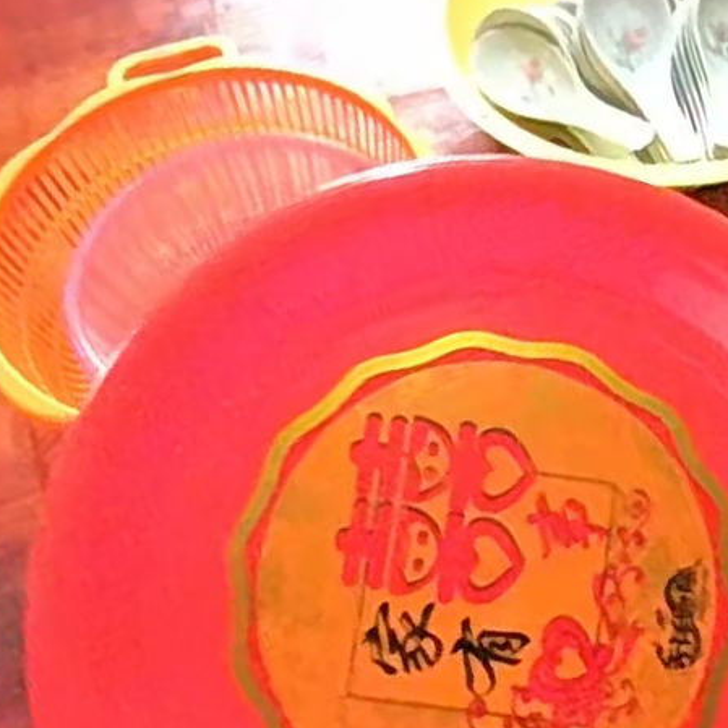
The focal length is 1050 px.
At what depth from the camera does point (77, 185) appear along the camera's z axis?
58.0cm

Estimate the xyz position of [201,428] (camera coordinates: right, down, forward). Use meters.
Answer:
(-0.047, 0.020, 0.327)

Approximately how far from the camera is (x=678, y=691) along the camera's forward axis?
1.011 feet

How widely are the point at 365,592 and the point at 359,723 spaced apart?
0.039 metres

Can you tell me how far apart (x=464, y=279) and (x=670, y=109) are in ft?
0.830

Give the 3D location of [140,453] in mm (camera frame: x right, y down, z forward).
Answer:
(-64, 27, 319)

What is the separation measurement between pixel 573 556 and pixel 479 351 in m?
0.072

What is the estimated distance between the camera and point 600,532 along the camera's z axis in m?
0.320

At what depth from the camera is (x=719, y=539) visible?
1.039 feet

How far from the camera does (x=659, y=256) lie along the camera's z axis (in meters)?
0.320

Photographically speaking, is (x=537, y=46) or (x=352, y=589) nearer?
(x=352, y=589)

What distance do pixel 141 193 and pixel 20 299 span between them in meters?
0.085

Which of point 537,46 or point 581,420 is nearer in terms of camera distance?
point 581,420

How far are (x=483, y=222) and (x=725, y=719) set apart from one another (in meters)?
0.171

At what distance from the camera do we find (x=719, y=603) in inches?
12.32

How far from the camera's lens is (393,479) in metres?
0.329

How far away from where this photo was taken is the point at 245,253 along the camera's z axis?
32.5 centimetres

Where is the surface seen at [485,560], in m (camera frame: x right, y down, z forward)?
(0.038, 0.061, 0.320)

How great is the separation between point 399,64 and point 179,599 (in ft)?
1.481

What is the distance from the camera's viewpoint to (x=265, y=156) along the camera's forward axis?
581 mm
